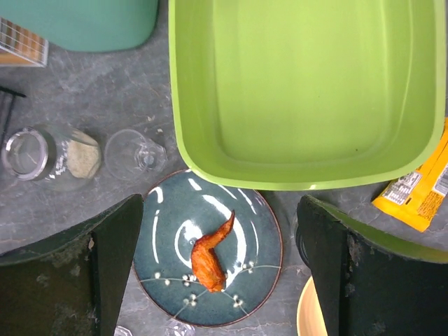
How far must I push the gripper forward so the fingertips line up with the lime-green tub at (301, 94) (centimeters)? 22.5 cm.
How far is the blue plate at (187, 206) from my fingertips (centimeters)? 24.5 cm.
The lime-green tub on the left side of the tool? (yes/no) No.
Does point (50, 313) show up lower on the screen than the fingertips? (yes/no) Yes.
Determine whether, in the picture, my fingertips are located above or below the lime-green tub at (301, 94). Below.
